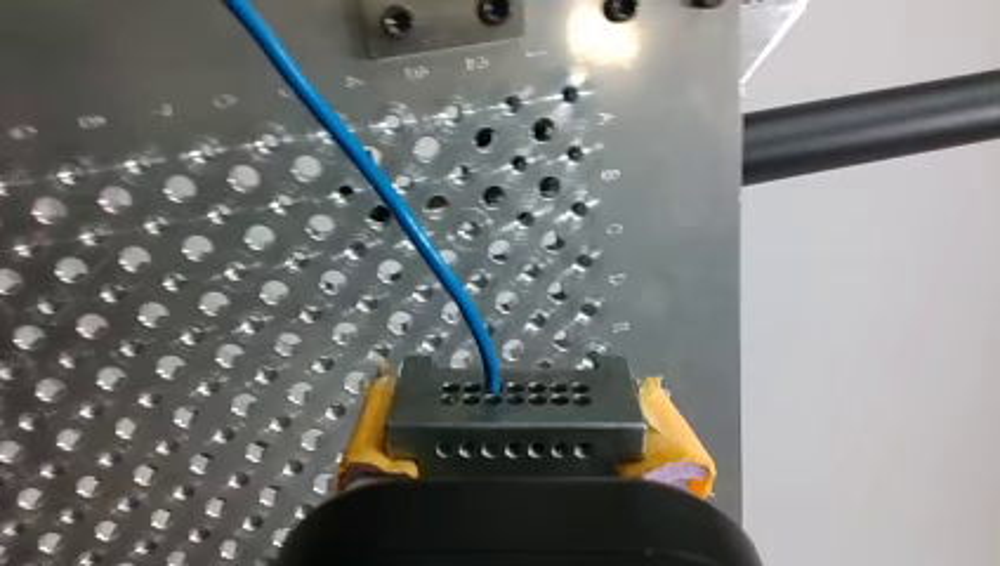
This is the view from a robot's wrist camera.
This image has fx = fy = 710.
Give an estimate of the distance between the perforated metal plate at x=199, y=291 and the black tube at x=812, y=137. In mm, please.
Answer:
241 millimeters
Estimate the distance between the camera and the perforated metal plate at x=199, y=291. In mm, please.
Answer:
241 millimeters
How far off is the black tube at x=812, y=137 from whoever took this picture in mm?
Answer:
288 millimeters
